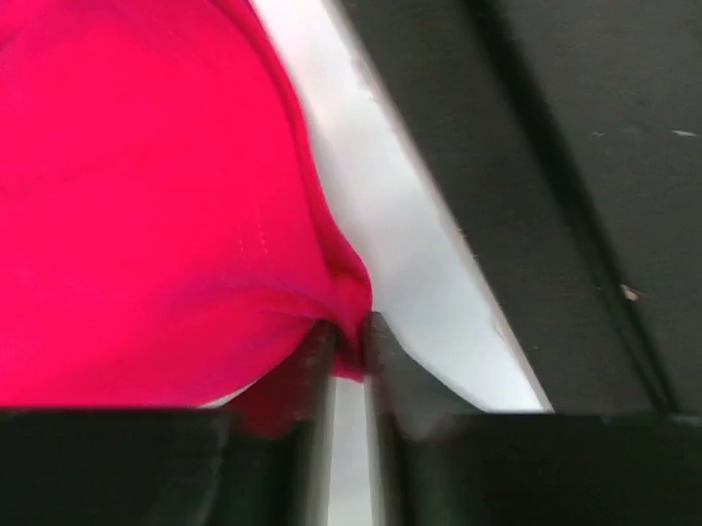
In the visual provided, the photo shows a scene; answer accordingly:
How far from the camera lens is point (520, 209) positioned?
13.4 cm

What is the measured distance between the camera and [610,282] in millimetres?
136

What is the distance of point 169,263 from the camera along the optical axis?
0.148 meters

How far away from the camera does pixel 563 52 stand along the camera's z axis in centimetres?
11.9

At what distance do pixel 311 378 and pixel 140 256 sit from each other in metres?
0.081

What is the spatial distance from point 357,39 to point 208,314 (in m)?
0.091

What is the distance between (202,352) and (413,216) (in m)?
0.080

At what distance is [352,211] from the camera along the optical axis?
0.471ft

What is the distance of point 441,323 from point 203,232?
7.6 centimetres

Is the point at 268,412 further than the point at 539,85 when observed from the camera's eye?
No

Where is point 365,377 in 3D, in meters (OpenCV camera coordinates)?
(0.004, 0.035, 0.152)

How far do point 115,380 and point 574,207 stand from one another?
155 mm

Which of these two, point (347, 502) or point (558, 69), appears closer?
point (558, 69)

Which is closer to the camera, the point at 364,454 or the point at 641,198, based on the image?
the point at 641,198

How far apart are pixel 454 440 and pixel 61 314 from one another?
16.0 cm

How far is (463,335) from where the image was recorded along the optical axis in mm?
151

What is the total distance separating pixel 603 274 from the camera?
5.35 inches

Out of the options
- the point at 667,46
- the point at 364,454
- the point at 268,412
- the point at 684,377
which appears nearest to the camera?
the point at 268,412

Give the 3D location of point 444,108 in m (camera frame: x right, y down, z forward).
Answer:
(0.024, -0.040, 0.129)

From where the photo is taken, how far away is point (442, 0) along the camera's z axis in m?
0.120

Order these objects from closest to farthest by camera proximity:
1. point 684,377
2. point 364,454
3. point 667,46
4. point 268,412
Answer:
point 268,412, point 667,46, point 684,377, point 364,454

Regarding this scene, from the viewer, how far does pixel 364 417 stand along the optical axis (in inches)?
6.65

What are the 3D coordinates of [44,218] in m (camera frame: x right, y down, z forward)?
(-0.092, -0.013, 0.149)
